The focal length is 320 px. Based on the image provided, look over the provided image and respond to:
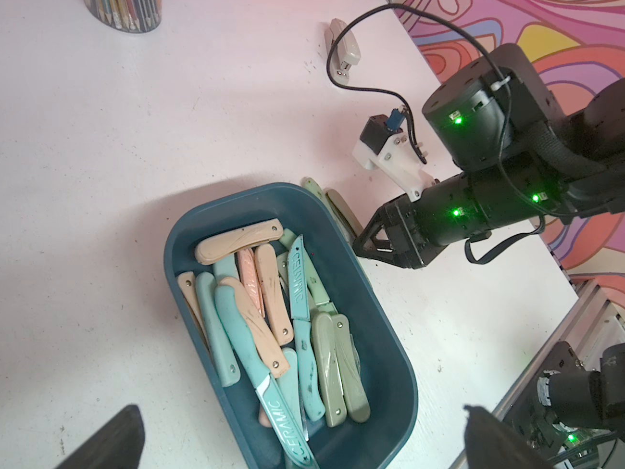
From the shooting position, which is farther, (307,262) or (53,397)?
(307,262)

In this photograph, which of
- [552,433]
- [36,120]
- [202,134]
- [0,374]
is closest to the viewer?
[0,374]

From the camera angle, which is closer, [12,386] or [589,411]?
[12,386]

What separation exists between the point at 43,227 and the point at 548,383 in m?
0.583

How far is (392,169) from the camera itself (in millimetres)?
337

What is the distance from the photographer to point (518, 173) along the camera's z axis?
0.256 m

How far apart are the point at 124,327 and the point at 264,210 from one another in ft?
0.522

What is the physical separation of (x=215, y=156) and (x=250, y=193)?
0.106 m

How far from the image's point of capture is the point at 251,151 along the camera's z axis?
39.0 centimetres

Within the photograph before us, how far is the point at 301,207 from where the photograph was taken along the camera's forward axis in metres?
0.330

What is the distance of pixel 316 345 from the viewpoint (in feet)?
1.020

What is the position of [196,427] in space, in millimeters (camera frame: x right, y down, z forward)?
(-95, 147, 256)

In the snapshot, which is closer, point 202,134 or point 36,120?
point 36,120

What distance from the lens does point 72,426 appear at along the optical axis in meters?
0.222

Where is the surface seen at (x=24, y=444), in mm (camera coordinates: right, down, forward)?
(-196, 134, 207)

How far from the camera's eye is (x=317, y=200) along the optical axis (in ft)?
1.056

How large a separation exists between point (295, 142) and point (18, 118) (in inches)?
11.22

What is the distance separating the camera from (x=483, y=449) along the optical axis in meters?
0.084

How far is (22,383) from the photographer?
8.59 inches

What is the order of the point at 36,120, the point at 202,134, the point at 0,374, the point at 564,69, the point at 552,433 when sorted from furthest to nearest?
the point at 564,69 > the point at 552,433 > the point at 202,134 > the point at 36,120 > the point at 0,374

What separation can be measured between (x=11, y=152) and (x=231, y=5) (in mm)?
359

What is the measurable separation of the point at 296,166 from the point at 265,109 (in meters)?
0.087

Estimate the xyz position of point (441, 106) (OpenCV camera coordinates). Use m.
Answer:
(0.096, -0.090, 0.249)
